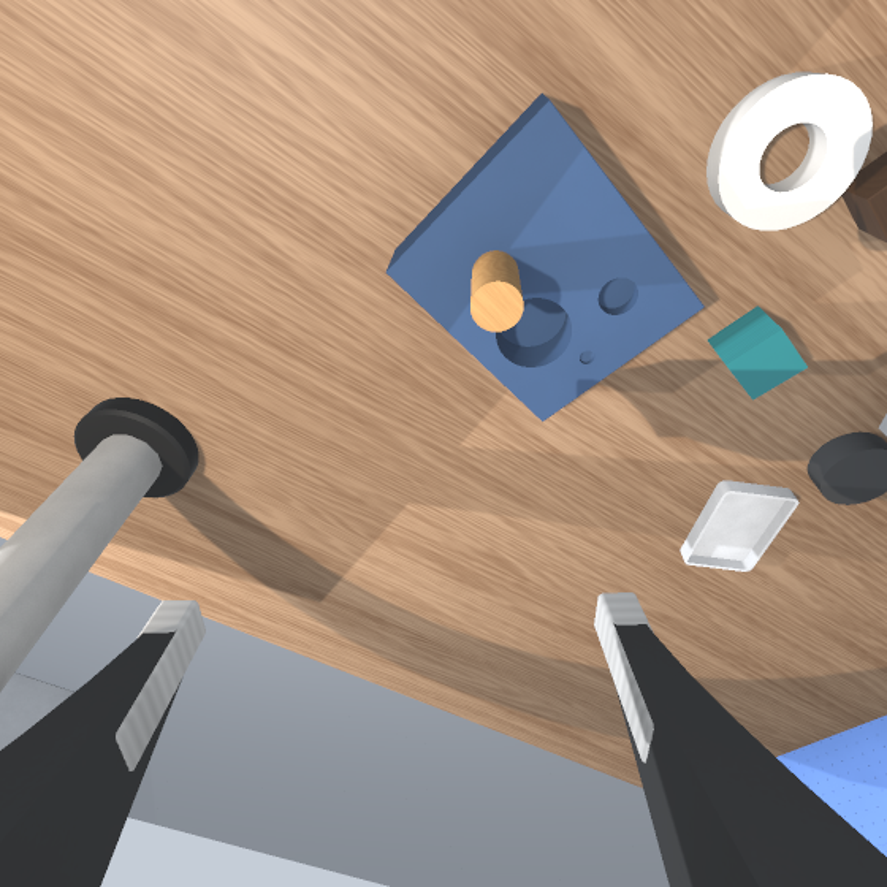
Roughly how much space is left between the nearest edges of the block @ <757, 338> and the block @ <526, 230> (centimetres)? around 5 cm
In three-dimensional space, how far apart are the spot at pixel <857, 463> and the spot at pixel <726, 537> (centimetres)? around 12 cm
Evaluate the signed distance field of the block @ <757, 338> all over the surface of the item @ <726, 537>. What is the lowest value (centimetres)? around 10 cm
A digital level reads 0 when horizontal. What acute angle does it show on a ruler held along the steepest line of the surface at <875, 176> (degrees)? around 90°
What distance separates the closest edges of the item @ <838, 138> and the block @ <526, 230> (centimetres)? around 4 cm
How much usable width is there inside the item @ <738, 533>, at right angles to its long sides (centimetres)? around 6 cm
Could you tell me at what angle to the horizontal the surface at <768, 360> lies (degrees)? around 0°
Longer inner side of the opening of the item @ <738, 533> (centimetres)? around 8 cm
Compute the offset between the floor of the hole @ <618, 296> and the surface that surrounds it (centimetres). around 1 cm
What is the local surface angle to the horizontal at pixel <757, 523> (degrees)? around 1°
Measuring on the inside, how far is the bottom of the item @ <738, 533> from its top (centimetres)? around 1 cm
